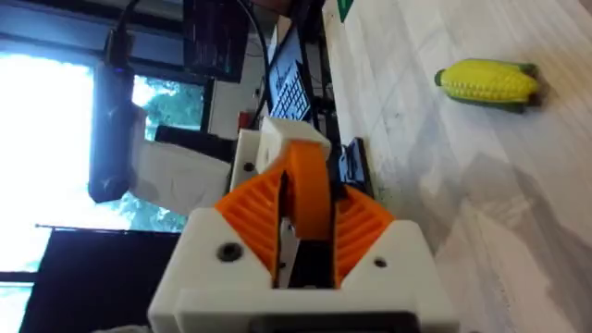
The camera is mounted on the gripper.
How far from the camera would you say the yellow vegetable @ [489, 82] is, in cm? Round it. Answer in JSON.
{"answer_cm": 24}

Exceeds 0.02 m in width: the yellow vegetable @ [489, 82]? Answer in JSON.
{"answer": true}

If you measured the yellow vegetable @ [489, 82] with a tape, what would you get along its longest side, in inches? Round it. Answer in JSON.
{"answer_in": 3}

